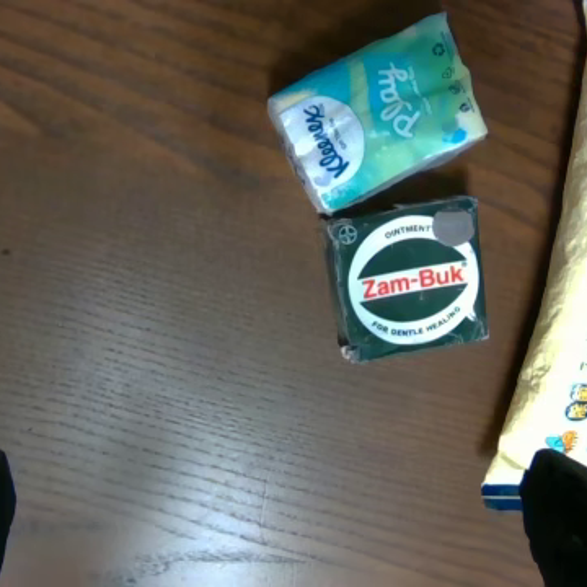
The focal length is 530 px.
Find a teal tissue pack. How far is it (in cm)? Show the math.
Position in the image: (377, 116)
Edge pixels: (291, 158), (468, 74)
Size in pixels = sqrt((468 - 291)^2 + (158 - 74)^2) = 196 px
Real size: about 7.6 cm
Distance from the camera = focal length * real size / size in pixels = 530 * 7.6 / 196 = 20.6 cm
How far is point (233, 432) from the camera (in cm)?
26.1
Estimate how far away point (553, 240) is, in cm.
24.8
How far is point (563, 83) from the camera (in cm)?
23.4
